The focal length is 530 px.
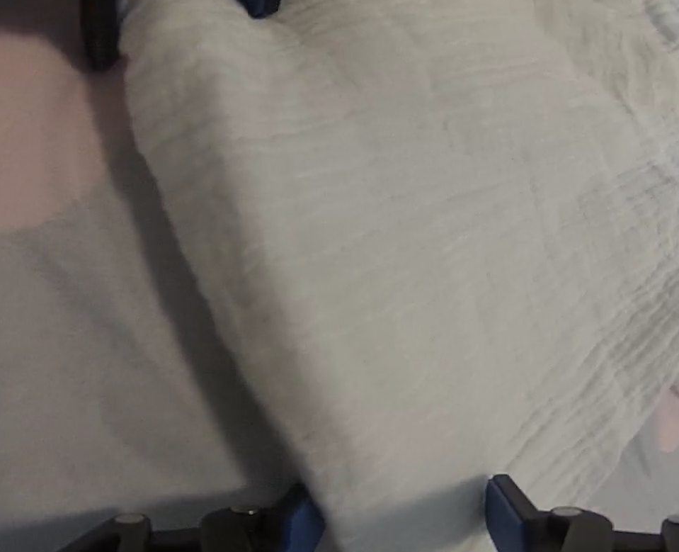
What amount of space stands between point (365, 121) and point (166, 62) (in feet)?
0.201

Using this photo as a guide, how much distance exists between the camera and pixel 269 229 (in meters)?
0.127

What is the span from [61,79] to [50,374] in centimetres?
8.5

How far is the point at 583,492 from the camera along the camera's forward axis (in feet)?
0.606

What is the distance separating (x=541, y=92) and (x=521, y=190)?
49 millimetres

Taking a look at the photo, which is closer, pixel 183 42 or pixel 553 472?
pixel 183 42

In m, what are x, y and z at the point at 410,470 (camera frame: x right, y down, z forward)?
(0.020, 0.055, 0.144)

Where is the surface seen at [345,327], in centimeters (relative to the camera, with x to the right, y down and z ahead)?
(0.2, 1.3, 13.7)

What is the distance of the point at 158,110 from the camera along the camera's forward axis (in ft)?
0.413

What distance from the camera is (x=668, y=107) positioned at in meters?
0.244

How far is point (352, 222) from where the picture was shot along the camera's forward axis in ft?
0.470

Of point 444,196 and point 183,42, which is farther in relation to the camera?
point 444,196

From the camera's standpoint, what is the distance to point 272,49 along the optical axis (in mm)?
141

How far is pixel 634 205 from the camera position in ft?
0.718

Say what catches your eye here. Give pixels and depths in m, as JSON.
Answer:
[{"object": "white crinkled cloth", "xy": [488, 201], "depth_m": 0.177}]

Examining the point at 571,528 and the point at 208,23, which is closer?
the point at 571,528

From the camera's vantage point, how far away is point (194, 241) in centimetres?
13.1
